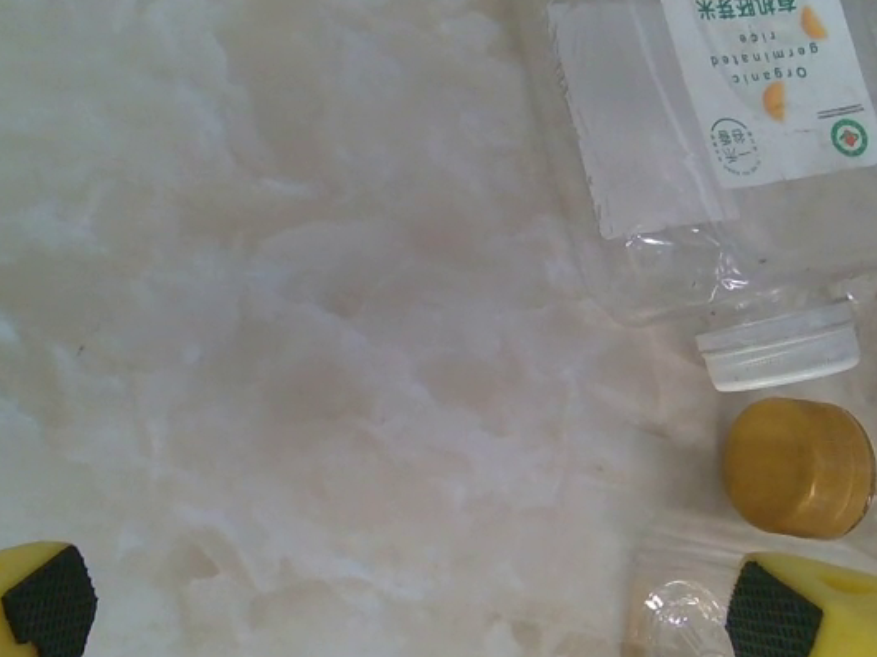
(1) Swiping the gold cap located at (795, 469) away from the gripper: right or left, from the camera's view?
Solution: Right
(2) If this image were a map with north pointing up, which of the gold cap located at (795, 469) or the white-labelled bottle located at (729, 91) would lie further north?
Solution: The white-labelled bottle
